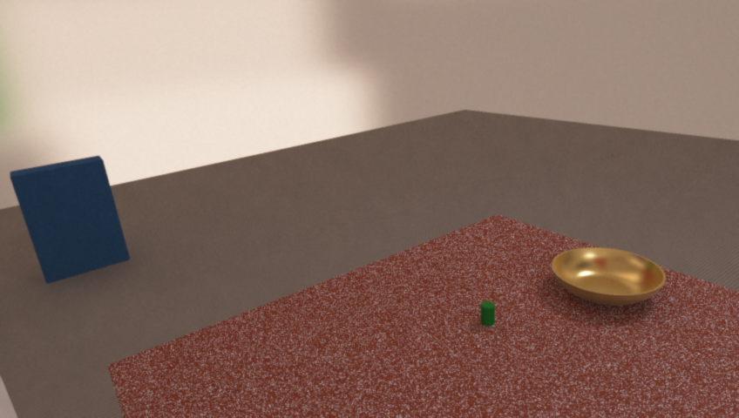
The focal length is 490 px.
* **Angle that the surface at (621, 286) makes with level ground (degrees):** 0
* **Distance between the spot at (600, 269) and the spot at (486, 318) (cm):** 21.8
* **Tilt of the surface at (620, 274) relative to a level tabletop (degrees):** 31
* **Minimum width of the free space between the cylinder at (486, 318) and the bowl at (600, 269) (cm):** 10.2
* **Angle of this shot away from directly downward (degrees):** 70
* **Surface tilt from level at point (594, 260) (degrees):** 49
